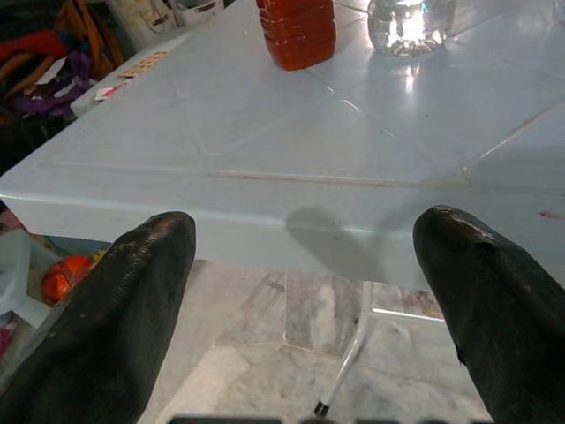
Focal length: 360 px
the surface at (310, 39) camera distance: 11.4 inches
the surface at (442, 109) camera distance: 8.5 inches
the surface at (85, 102) camera distance: 44.9 inches
the surface at (57, 261) camera distance: 41.9 inches
